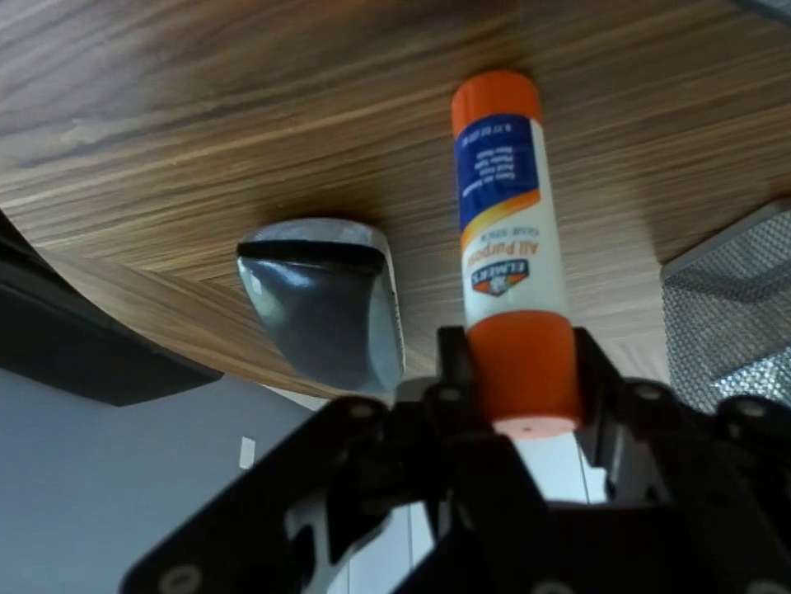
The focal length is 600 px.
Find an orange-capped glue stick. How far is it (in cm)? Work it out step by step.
Pixel: (520, 332)
Edge pixels: (462, 262), (559, 248)
Span in pixels = sqrt((559 - 462)**2 + (262 - 248)**2) = 98 px
Actual span ~ 2.6 cm
Depth = focal length * actual span / span in pixels = 600 * 2.6 / 98 = 15.9 cm
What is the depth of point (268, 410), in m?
2.754
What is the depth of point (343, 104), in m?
0.193
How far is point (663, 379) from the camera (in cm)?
46.8
